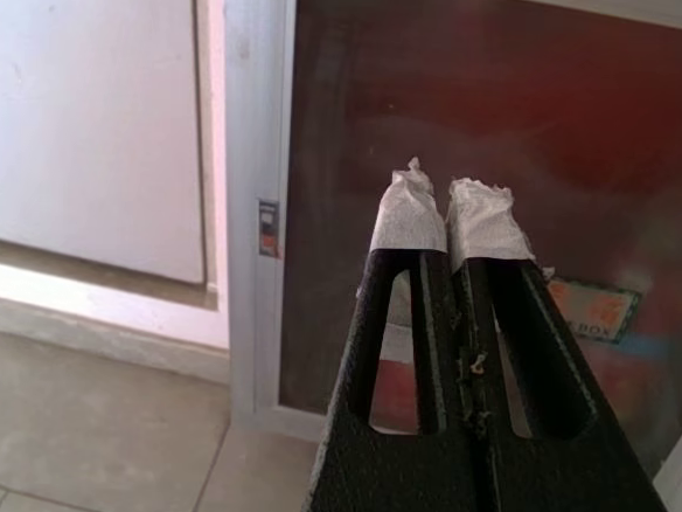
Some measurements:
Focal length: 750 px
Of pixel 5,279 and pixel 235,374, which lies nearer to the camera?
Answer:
pixel 235,374
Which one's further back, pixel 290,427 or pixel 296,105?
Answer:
pixel 290,427
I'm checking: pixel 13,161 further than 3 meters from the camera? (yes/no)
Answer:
no
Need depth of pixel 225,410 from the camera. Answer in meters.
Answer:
1.359 meters
